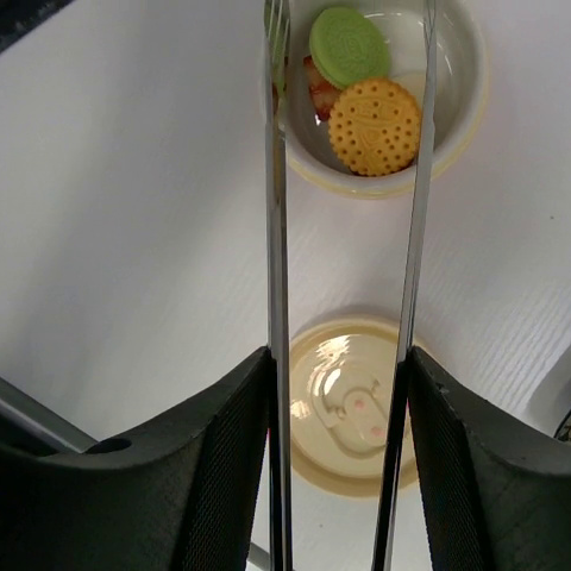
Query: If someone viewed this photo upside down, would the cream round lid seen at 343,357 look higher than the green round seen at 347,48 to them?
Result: yes
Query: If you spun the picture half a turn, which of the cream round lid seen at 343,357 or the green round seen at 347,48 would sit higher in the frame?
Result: the cream round lid
